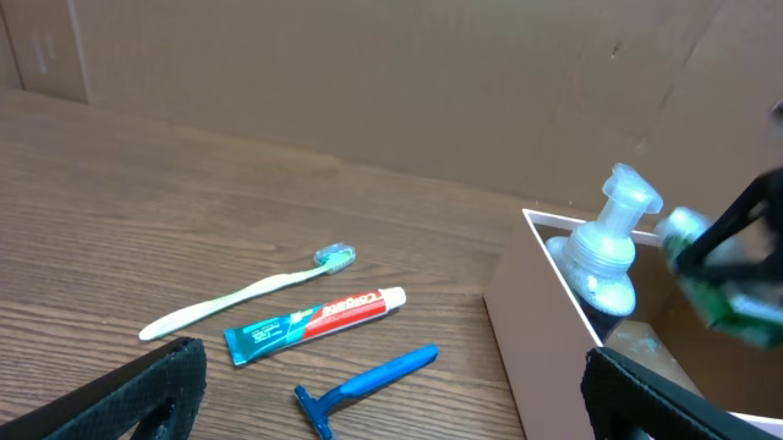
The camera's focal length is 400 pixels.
If a cover slid in from the right edge of the image, would the blue handle be hidden before or after the bottle near (593,256)? after
To set a cup at the far left of the pair in the image, next to which object should it go, the blue handle or the bottle near (593,256)? the blue handle
Pulling a blind down over this picture from the top, which disappears first: the bottle near (593,256) or the blue handle? the bottle
